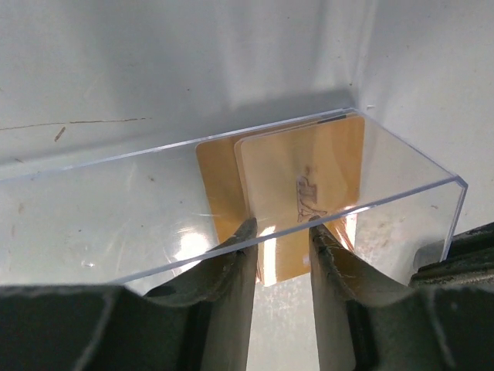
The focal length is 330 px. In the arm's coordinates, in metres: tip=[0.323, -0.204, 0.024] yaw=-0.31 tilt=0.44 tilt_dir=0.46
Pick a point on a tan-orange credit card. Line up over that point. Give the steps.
Tan-orange credit card: pixel (300, 162)
Going straight down, the gripper lands at: (277, 219)
Offset right in the picture: about 0.012 m
Offset up in the picture: about 0.027 m
Picture right, in the arm's axes = (cos(yaw), sin(yaw)) = (cos(-0.31), sin(-0.31)) = (0.952, -0.305)
Picture up, in the arm's axes = (-sin(yaw), cos(yaw)) = (0.305, 0.952)
Move = offset right * picture right + offset up * picture up = 0.012 * (0.952, -0.305) + 0.027 * (0.305, 0.952) = (0.020, 0.022) m
Target = tip + move = (0.323, -0.204) + (0.020, 0.022) = (0.343, -0.182) m
Distance to move = sqrt(0.020^2 + 0.022^2) = 0.030 m
Lined up to begin with (within 0.02 m)? 0.030 >= 0.02, so no
